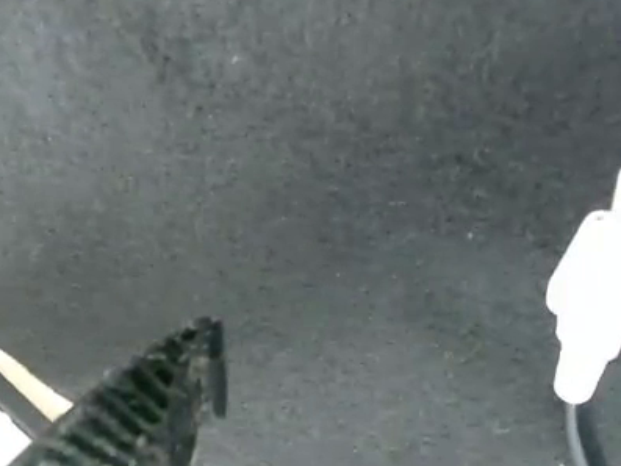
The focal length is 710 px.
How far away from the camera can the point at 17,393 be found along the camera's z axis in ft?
0.73

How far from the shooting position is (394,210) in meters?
0.14

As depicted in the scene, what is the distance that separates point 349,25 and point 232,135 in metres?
0.03

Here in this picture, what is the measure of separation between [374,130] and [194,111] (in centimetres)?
3.6

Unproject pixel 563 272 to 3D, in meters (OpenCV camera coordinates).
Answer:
(0.043, 0.007, 0.123)

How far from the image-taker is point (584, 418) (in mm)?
158

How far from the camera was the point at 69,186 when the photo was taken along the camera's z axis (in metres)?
0.16

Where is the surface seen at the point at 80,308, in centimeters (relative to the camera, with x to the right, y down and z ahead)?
(-6.1, 2.0, 18.4)

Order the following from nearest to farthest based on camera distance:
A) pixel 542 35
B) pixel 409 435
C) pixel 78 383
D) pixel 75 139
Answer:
pixel 542 35, pixel 75 139, pixel 409 435, pixel 78 383

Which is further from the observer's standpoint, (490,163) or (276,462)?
(276,462)

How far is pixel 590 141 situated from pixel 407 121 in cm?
3.1

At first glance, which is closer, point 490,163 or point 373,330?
point 490,163

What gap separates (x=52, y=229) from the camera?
6.69 inches

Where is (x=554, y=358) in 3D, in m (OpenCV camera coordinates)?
(0.051, 0.026, 0.151)

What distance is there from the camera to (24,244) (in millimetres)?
176

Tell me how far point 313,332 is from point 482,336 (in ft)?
0.12

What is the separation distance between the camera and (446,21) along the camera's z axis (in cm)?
11.8

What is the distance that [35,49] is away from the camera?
0.14 metres

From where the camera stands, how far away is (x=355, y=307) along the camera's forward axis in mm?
158

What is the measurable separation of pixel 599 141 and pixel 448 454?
0.09 meters

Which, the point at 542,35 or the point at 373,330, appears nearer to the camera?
the point at 542,35

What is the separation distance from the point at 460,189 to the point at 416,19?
0.108 ft

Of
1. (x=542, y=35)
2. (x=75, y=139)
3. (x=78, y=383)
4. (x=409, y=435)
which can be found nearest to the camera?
(x=542, y=35)
